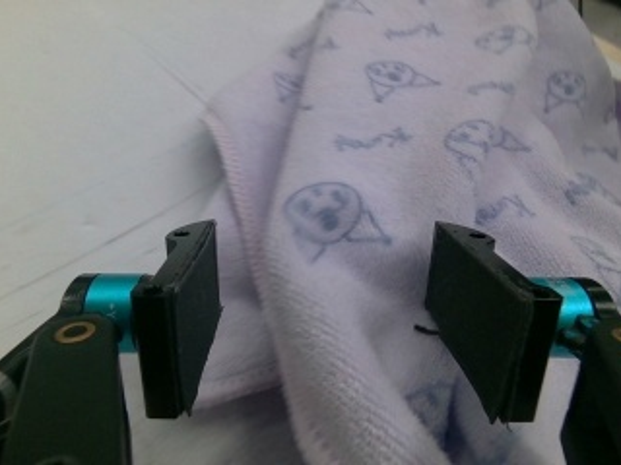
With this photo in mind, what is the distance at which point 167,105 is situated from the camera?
19.3cm

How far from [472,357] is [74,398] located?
70 millimetres

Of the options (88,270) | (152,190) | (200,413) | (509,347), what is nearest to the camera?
(509,347)

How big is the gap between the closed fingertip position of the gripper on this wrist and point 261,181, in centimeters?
4.4

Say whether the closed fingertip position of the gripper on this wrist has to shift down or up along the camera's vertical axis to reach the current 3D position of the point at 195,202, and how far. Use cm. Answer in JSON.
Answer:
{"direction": "up", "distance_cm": 1.9}

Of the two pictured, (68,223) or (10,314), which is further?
(68,223)

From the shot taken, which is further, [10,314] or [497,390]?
[10,314]

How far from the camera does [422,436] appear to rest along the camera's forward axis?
0.077 meters

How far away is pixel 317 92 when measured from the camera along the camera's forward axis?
0.157m

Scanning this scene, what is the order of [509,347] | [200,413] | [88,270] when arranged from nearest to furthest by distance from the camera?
[509,347] → [200,413] → [88,270]

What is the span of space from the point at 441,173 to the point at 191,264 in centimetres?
8.1

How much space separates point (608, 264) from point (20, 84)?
0.247 metres

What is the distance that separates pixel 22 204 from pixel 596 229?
22.1 centimetres

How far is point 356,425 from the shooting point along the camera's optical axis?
0.076 meters

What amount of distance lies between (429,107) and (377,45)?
0.042 m

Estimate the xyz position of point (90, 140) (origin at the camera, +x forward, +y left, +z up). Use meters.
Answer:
(0.169, 0.091, 0.038)

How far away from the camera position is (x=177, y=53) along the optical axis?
22.0 cm

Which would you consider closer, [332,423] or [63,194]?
[332,423]

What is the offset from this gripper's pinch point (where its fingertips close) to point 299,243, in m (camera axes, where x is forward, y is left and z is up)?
(-0.015, 0.005, 0.005)

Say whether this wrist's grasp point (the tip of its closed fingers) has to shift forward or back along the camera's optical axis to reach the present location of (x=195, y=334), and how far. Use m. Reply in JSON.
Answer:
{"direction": "back", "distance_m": 0.034}

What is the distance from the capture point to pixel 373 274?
101mm

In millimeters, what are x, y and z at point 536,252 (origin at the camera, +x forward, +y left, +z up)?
(142, -73, -7)

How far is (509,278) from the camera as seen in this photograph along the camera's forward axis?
7.8cm

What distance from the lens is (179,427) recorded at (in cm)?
11.4

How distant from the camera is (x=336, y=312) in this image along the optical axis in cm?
8.8

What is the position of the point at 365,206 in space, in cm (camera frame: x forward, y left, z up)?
(11.0, -1.4, 0.7)

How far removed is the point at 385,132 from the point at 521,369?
0.088 metres
